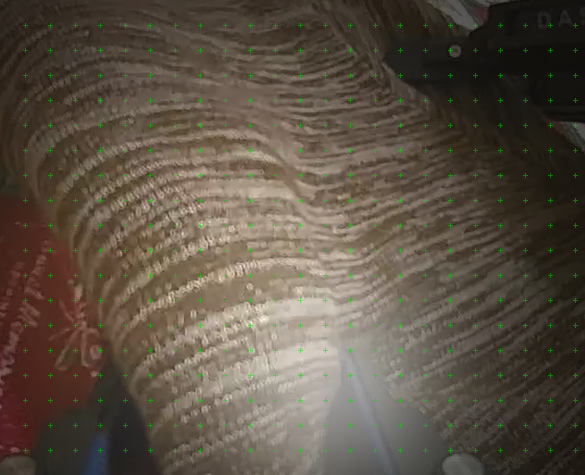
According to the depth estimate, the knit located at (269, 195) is 0.111 m from the camera.
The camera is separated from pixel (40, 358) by 0.115 m.
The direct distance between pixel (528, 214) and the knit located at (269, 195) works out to 0.094 m.
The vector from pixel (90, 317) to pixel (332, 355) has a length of 0.063 m.
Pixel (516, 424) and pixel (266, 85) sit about 0.123 m from each other.
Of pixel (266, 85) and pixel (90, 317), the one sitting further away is pixel (266, 85).
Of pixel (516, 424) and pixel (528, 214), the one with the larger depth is pixel (528, 214).
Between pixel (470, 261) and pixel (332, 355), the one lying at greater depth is pixel (470, 261).
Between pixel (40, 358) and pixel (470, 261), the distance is 0.112 m.
